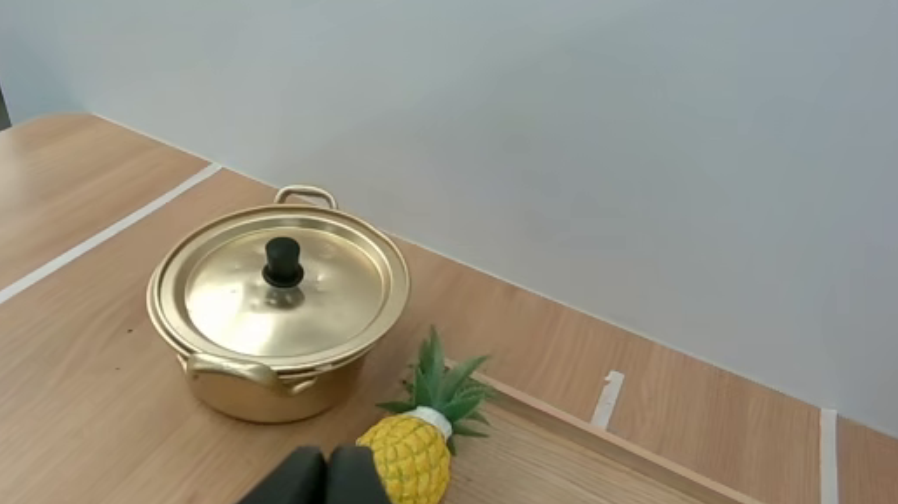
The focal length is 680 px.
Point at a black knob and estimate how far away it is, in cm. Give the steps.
Position in the image: (285, 272)
Edge pixels: (282, 238), (282, 286)
Span in the image = 286 - 238 = 48 px
Real span ≈ 3.3 cm
Depth = focal length · real span / span in the image = 680 · 3.3 / 48 = 46.8 cm
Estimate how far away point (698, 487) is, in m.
0.44
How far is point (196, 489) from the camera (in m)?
0.42
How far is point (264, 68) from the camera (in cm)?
62.4
